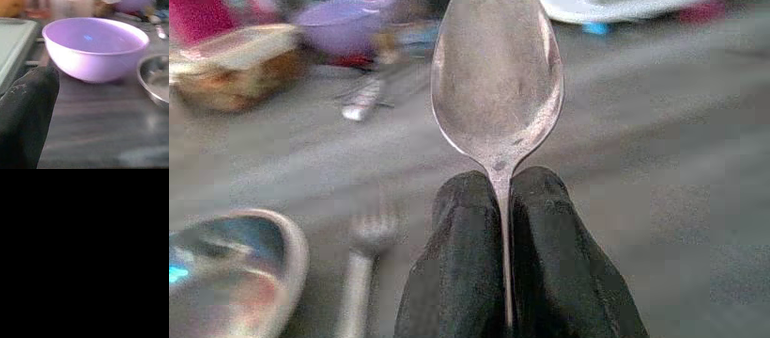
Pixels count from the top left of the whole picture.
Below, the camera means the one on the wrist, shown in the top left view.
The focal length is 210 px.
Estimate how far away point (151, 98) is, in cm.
24.7
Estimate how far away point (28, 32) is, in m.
0.374
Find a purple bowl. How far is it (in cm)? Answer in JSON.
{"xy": [94, 46], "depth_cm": 32.3}
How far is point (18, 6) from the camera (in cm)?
49.1
